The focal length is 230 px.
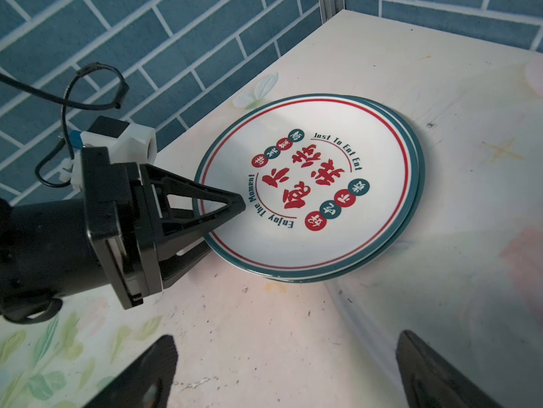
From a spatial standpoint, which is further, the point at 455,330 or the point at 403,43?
the point at 403,43

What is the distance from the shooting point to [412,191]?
0.588ft

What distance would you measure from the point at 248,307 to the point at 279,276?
4.9 centimetres

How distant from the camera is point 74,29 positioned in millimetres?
304

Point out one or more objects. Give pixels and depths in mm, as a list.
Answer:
- top plate [307,184]: 228 mm

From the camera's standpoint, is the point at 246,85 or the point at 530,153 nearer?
the point at 530,153

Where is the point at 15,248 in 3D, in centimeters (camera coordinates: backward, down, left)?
(-13.6, 2.4, 14.4)

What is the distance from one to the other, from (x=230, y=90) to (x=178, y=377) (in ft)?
1.367

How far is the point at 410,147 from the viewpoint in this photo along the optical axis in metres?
0.196

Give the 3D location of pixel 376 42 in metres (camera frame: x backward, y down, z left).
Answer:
(-0.324, -0.211, -0.149)

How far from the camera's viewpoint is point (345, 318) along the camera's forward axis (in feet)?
0.551

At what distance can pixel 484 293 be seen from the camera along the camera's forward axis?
0.145 metres

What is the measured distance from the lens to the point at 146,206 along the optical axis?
153mm

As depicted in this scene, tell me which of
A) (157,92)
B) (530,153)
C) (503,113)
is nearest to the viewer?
(530,153)

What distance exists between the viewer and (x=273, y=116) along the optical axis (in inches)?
11.03

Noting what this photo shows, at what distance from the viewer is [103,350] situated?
9.16 inches

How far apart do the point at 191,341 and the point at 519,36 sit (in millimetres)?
458

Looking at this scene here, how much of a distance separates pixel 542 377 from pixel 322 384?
0.126 m
